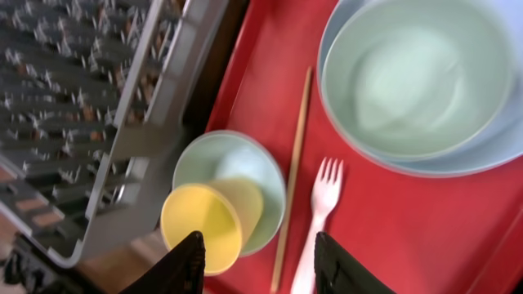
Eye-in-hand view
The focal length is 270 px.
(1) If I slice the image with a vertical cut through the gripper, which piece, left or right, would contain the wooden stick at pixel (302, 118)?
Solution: Right
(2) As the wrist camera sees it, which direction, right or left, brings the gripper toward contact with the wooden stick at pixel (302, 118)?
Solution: Right
